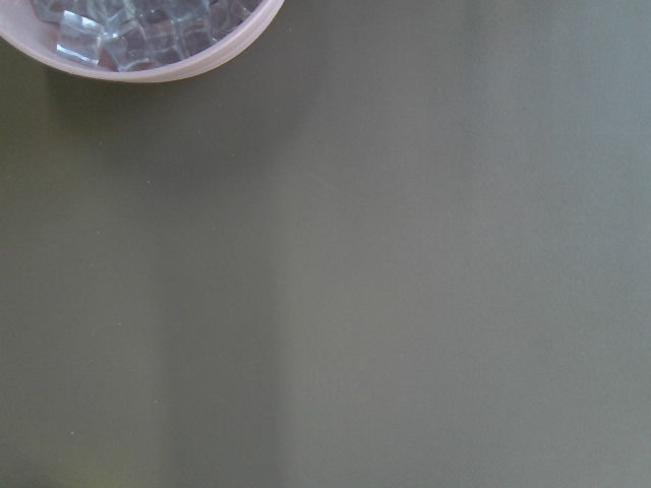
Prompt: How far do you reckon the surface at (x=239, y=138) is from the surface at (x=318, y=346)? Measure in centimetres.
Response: It's about 15.9 centimeters.

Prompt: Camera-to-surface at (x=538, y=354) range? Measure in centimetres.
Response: It's about 33.3 centimeters away.

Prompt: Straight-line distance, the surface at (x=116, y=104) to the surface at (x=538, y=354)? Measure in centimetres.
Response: I get 34.9 centimeters.

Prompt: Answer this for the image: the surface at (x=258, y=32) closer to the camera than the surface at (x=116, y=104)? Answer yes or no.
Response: Yes.

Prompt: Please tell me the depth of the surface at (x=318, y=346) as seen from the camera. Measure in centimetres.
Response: The surface at (x=318, y=346) sits about 34.2 centimeters away.

